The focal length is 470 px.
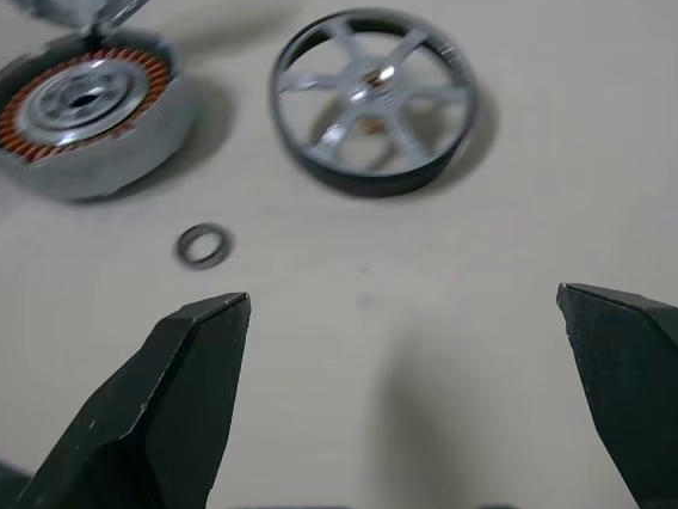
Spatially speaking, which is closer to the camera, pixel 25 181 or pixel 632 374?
pixel 632 374

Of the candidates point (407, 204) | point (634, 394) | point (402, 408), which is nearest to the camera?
point (634, 394)

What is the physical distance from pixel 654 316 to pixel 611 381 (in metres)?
0.015

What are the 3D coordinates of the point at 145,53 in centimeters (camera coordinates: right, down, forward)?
(-8.9, -9.2, 21.5)

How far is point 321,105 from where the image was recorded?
0.213 m

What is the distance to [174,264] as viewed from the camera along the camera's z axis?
17.7 centimetres

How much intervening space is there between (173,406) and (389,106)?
0.148 m

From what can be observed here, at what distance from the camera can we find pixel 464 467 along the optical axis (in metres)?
0.130

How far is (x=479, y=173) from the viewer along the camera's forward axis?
0.184m

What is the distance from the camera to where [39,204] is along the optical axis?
0.662 feet

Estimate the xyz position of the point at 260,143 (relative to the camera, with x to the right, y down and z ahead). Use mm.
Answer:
(-34, -48, 205)

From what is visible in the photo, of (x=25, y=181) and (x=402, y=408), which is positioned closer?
(x=402, y=408)

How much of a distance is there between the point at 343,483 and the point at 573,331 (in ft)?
0.254

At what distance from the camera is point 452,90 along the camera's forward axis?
7.45 inches

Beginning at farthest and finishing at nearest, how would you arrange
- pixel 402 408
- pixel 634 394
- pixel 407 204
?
pixel 407 204
pixel 402 408
pixel 634 394

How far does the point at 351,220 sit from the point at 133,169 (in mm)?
93

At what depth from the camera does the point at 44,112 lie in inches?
7.83

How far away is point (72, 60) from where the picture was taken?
0.217 m

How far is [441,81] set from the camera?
8.08 inches

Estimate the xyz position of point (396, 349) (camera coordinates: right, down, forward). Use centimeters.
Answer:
(1.9, 3.0, 15.0)

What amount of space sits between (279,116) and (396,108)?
4.6 cm

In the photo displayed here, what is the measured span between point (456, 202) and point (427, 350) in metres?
0.061

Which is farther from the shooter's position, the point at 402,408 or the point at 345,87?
the point at 345,87
